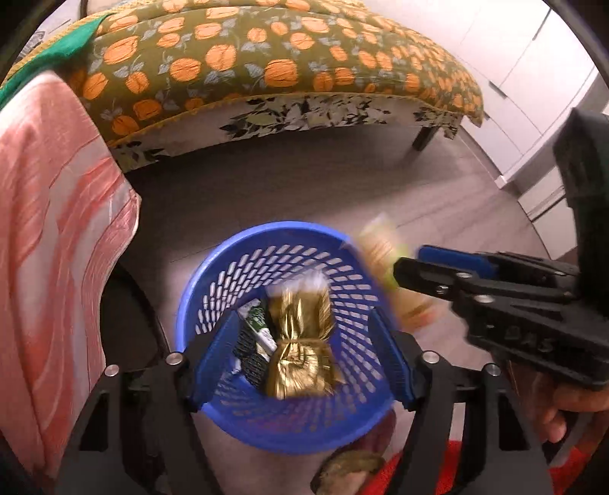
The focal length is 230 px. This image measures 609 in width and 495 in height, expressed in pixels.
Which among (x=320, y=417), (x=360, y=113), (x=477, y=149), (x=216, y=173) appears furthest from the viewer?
(x=477, y=149)

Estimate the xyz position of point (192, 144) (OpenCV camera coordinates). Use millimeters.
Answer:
(-223, -222, 390)

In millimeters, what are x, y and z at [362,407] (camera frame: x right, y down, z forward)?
(68, 178, 224)

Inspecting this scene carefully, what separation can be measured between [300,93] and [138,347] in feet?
1.783

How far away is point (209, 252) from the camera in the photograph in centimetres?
48.6

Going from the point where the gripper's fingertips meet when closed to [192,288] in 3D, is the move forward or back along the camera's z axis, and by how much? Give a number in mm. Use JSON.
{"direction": "forward", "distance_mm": 78}

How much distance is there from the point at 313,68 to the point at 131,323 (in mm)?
564

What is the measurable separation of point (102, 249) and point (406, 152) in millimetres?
1026

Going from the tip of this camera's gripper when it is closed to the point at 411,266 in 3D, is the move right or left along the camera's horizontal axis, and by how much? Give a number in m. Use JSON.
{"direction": "right", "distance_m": 0.062}

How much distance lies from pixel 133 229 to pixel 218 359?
29.1 centimetres

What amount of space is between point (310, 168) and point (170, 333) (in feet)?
1.867

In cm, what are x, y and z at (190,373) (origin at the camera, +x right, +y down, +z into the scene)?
(-3.9, 4.0, 6.6)

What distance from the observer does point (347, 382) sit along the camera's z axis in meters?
0.306

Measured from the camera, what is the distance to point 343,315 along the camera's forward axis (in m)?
0.372

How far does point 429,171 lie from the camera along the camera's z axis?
2.755ft

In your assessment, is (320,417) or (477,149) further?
(477,149)

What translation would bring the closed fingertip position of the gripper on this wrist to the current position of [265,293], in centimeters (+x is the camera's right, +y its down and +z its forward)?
(-6.6, 3.2, 26.7)

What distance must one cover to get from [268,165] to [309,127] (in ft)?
0.577

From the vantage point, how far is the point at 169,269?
44.7 centimetres

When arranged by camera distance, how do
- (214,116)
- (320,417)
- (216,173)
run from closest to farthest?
(320,417)
(214,116)
(216,173)

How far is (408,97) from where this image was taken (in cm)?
39.1

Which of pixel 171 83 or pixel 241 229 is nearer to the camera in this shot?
pixel 171 83

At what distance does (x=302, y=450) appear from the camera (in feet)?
0.535

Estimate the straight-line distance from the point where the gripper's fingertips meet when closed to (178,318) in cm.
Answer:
13.5

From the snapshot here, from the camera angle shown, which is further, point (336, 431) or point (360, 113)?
point (360, 113)

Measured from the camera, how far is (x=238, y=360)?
0.360m

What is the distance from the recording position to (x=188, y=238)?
485 mm
